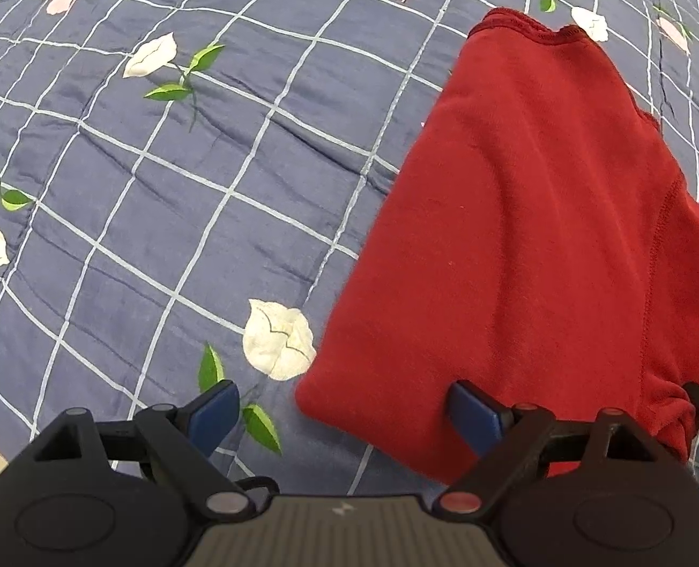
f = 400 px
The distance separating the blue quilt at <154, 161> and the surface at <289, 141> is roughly 88mm.
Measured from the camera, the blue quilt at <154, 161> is 222mm away.
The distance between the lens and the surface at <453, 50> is 247mm.
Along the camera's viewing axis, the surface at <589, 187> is 180mm out.
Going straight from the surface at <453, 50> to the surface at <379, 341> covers 221mm.
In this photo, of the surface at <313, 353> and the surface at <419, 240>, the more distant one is the surface at <313, 353>.
